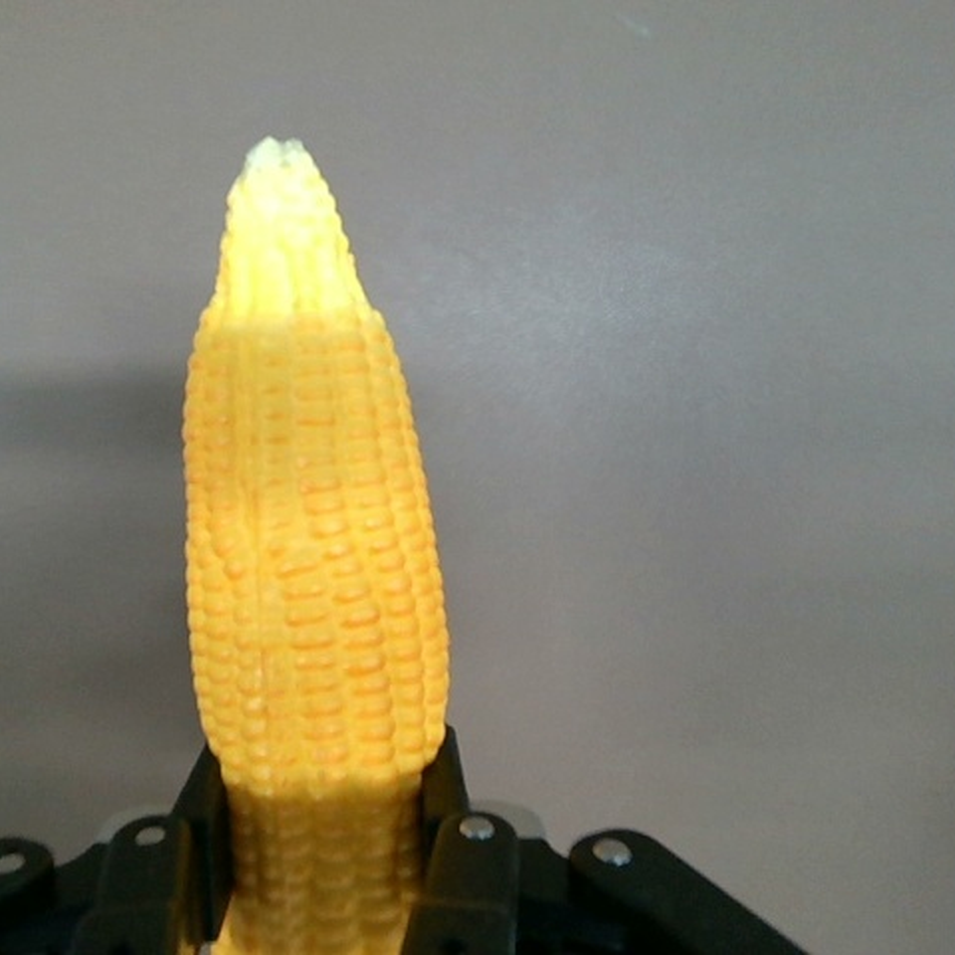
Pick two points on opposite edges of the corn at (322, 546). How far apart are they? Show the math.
Physical size: about 4.2 cm
Endpoints: (187, 554), (434, 541)
Size in pixels = sqrt((434 - 187)^2 + (554 - 541)^2) = 247 px
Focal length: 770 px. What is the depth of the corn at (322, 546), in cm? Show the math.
Distance = focal length * physical size / size in pixels = 770 * 4.2 / 247 = 13.1 cm
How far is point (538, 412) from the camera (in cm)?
29.9
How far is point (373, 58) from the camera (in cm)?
27.8
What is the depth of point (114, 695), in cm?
31.8
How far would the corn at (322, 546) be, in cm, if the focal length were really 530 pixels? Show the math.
Distance = focal length * physical size / size in pixels = 530 * 4.2 / 247 = 9.0 cm
